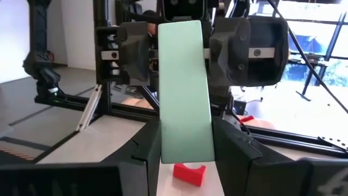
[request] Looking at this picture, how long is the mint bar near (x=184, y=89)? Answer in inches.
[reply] It's 3.5 inches long.
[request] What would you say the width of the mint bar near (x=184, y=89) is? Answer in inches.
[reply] About 1.2 inches across.
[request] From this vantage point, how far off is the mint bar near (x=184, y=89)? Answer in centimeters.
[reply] Around 10.7 centimeters.
